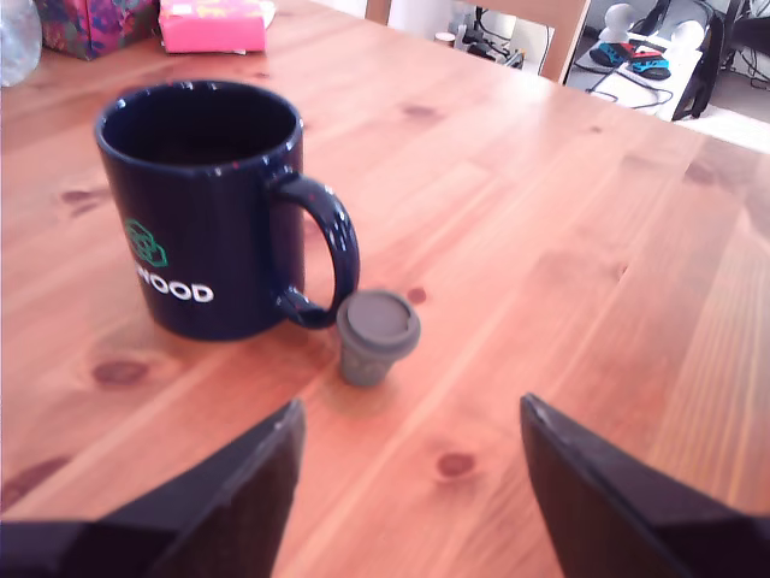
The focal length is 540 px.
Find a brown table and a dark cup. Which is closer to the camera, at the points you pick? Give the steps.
Brown table: at (578, 277), depth ≈ 32.4 cm
Dark cup: at (206, 217), depth ≈ 21.2 cm
Depths: 21.2 < 32.4
Answer: dark cup
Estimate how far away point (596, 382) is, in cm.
26.6
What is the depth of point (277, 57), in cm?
52.2
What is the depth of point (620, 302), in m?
0.31
